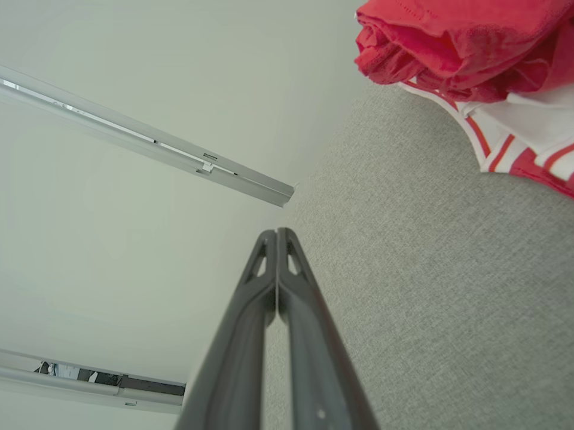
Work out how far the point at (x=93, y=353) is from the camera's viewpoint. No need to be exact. 1.13 meters
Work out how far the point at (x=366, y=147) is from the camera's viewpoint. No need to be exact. 0.31 meters
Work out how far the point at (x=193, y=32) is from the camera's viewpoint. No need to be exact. 0.61 meters
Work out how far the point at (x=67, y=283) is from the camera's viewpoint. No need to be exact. 0.93 meters
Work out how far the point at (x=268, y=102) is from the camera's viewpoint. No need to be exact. 0.71 meters
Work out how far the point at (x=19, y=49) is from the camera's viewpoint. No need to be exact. 0.58 meters
